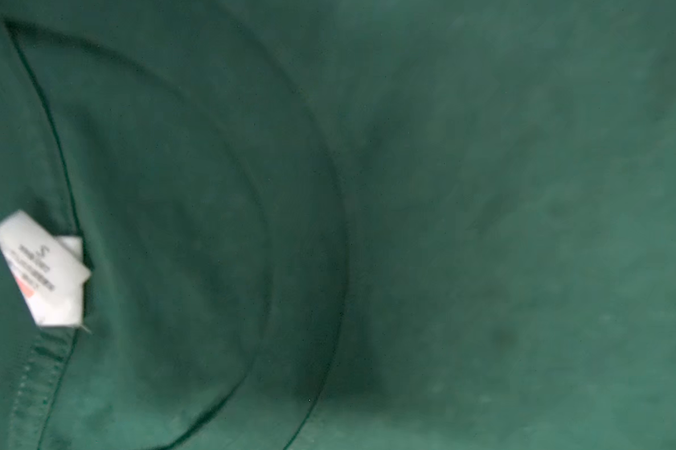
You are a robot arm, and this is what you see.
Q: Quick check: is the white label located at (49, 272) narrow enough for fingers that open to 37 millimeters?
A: Yep.
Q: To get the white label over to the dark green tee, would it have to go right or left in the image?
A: right
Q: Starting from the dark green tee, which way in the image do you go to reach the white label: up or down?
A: down
